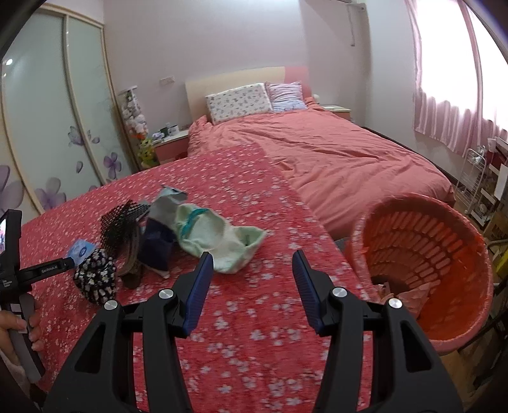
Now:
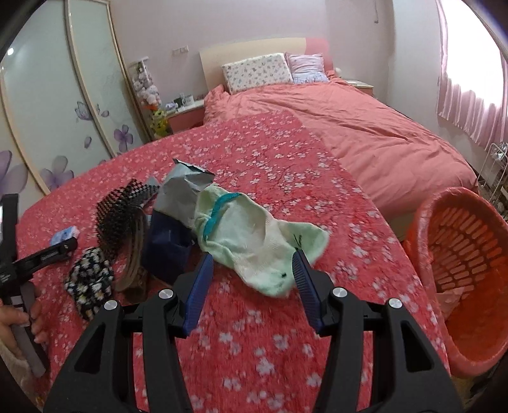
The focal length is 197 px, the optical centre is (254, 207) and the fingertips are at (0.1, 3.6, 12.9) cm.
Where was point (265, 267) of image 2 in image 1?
[222, 257]
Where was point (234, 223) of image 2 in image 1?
[203, 228]
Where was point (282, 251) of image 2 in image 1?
[234, 246]
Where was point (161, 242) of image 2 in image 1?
[153, 239]
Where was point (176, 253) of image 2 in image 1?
[163, 246]
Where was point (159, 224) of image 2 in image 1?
[152, 228]
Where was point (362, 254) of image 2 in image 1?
[296, 248]
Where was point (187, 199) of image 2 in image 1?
[171, 210]
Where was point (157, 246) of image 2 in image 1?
[150, 242]
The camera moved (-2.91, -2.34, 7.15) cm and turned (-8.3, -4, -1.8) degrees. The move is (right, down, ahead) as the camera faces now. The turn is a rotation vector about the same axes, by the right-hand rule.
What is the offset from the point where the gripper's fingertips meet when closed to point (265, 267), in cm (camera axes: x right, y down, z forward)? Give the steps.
Match in image 1: (222, 257)
Lens distortion: small
Corrected for the turn = (222, 257) rotated by (8.3, 4, 1.8) degrees = (236, 226)
Parallax in y = 226 - 267 = -41 px
Pixels from centre = 226 - 207 = 19 px
Depth = (focal length × move down - pixels from centre × move ahead) / parallax = (197 × (-2.34) - 19 × 7.15) / (-41) = (-460.98 - 135.85) / (-41) = -596.83 / (-41) = 14.6 cm
Right of the camera ≈ 0.9 cm
Down from the camera ≈ 4.6 cm
From the fingertips = (right, down, depth) - fingertips = (0.9, 4.6, 14.6) - (0.1, 3.6, 12.9) = (0.8, 1.0, 1.7) cm
Between the fingers? maybe
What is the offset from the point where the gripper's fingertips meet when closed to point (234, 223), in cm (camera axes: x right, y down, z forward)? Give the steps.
Match in image 1: (203, 228)
Lens distortion: small
Corrected for the turn = (203, 228) rotated by (8.3, 4, 1.8) degrees = (217, 198)
Parallax in y = 198 - 223 = -25 px
Pixels from centre = 198 - 207 = -9 px
Depth = (focal length × move down - pixels from centre × move ahead) / parallax = (197 × (-2.34) - (-9) × 7.15) / (-25) = (-460.98 - (-64.35)) / (-25) = -396.63 / (-25) = 15.9 cm
Right of the camera = (x - centre x) × depth / focal length = (234 - 254) × 15.9 / 197 = -1.6 cm
Down from the camera = (y - centre y) × depth / focal length = (223 - 207) × 15.9 / 197 = 1.3 cm
From the fingertips = (right, down, depth) - fingertips = (-1.6, 1.3, 15.9) - (0.1, 3.6, 12.9) = (-1.7, -2.3, 3.0) cm
Between the fingers? no
